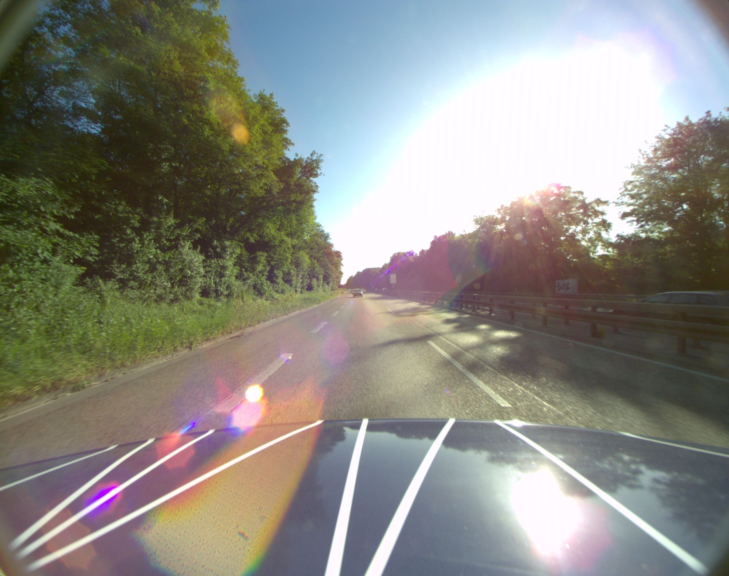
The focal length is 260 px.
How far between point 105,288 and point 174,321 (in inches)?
138

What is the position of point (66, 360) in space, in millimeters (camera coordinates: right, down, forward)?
(-5395, 1246, 4616)

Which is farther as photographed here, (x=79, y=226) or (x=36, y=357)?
(x=79, y=226)

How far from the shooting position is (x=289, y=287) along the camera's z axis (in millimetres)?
29984

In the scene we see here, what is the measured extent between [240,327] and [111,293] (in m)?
4.45

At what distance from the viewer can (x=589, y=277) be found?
32087 millimetres

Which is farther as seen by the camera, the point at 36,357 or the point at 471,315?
the point at 471,315

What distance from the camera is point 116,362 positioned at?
523cm

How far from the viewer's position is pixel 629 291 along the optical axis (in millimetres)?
23082

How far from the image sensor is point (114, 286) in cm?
951

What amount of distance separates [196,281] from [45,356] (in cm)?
1019

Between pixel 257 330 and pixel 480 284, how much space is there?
155 ft

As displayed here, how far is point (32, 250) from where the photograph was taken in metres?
6.79

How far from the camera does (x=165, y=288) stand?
475 inches

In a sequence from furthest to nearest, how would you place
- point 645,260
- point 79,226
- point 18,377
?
point 645,260
point 79,226
point 18,377

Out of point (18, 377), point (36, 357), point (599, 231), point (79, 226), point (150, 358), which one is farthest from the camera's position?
point (599, 231)

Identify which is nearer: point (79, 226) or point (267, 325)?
point (79, 226)

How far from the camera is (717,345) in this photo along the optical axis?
14.9 feet

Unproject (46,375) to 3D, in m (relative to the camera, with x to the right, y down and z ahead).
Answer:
(-5.14, 1.36, 4.12)

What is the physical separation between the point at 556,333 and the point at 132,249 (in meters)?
16.2

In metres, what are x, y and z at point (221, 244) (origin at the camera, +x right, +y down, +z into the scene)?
(-10.30, -3.30, 18.28)

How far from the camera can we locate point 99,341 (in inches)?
199

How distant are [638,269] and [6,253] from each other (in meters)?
35.4
